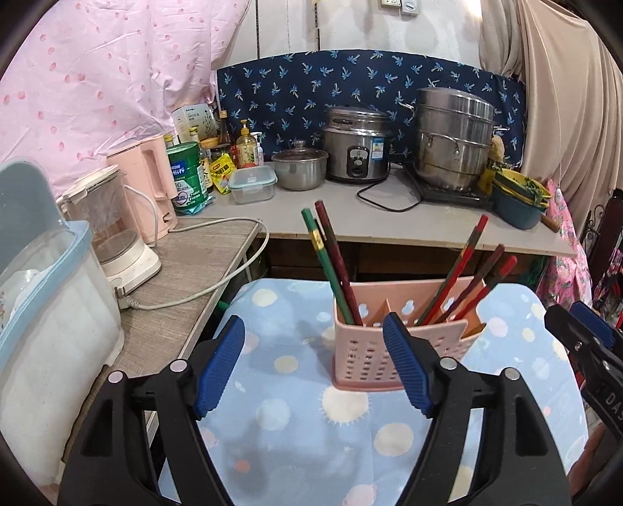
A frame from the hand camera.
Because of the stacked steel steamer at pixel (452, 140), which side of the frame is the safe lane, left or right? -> left
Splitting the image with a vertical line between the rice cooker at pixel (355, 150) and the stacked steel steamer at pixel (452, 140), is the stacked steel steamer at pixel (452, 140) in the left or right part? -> right
